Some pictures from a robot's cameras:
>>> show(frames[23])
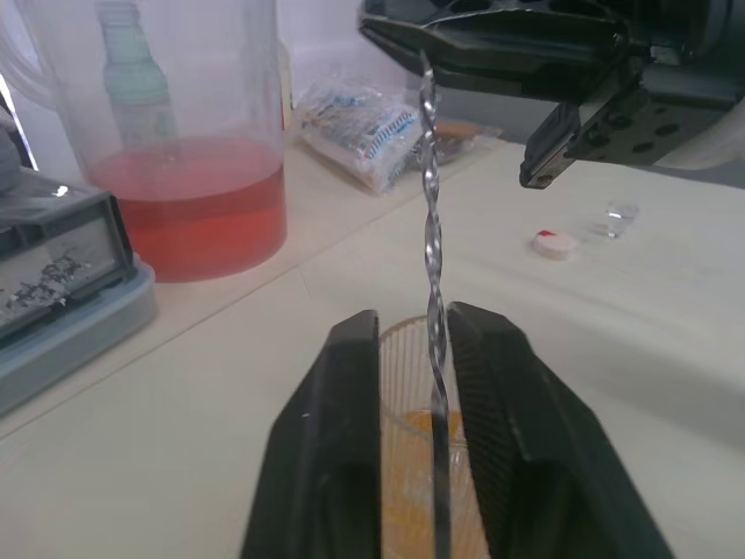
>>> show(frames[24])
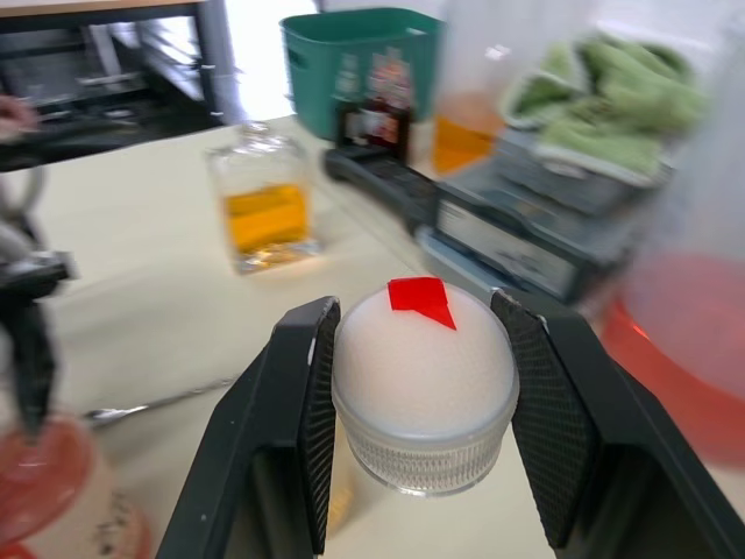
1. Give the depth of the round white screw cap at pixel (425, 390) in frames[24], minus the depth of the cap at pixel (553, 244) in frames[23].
-0.336 meters
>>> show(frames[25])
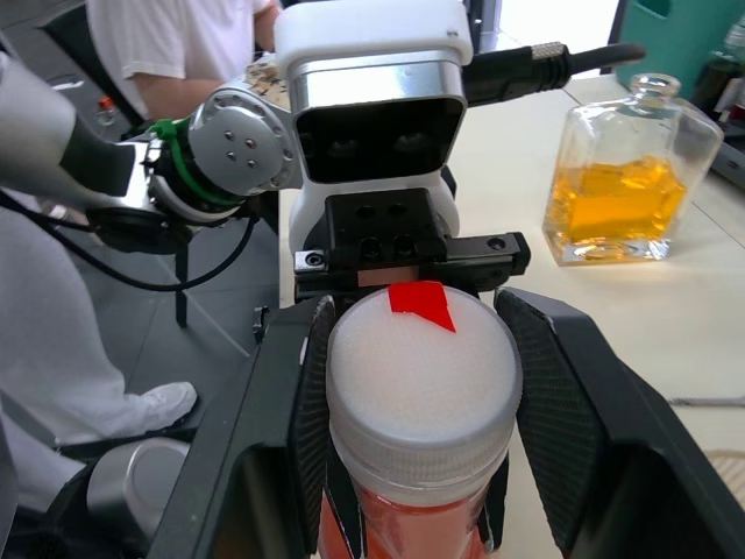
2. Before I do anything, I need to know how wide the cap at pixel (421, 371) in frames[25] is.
about 0.034 meters
